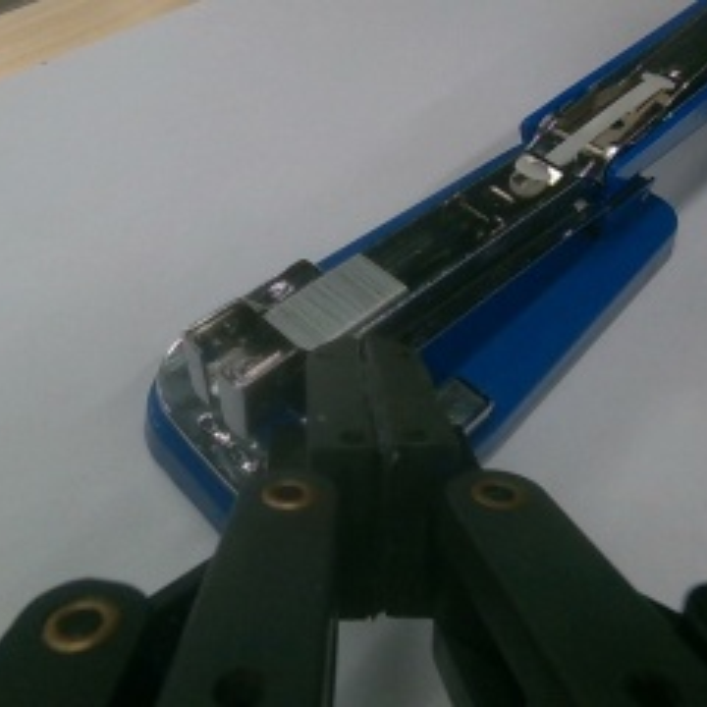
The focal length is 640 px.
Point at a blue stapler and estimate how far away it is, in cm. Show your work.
Position in the image: (496, 272)
Endpoints: (459, 179), (573, 357)
Span in the image = sqrt((573 - 459)**2 + (357 - 179)**2) = 211 px
Real span ~ 4.5 cm
Depth = focal length * real span / span in the image = 640 * 4.5 / 211 = 13.6 cm
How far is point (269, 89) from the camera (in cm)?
21.6
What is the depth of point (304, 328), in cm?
9.2
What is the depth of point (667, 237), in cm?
15.4
